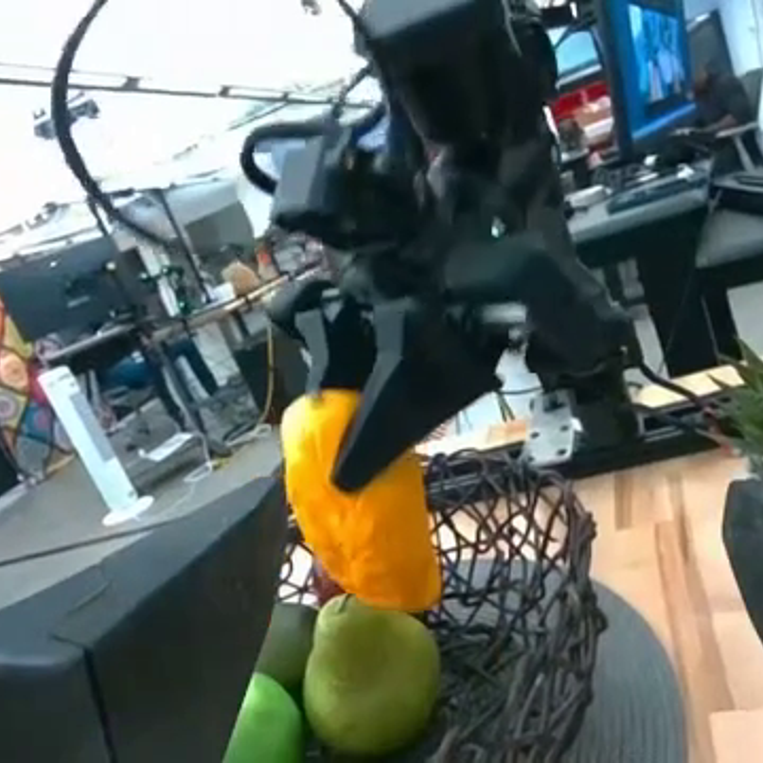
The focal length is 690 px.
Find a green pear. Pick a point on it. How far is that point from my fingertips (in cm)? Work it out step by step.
Where the fingertips would meet: pixel (511, 507), depth ≈ 11.0 cm
Green pear: pixel (374, 666), depth ≈ 35.9 cm
Forward = object depth - fingertip depth = 35.9 - 11.0 = 24.9 cm
Right of the fingertips ≈ -4.8 cm
Down from the fingertips ≈ 12.7 cm
Distance = √(forward² + right² + down²) = √(24.9² + (-4.8)² + 12.7²) = 28.4 cm
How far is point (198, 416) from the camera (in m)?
4.011
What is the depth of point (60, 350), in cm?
366.6
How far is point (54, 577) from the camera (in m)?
3.165
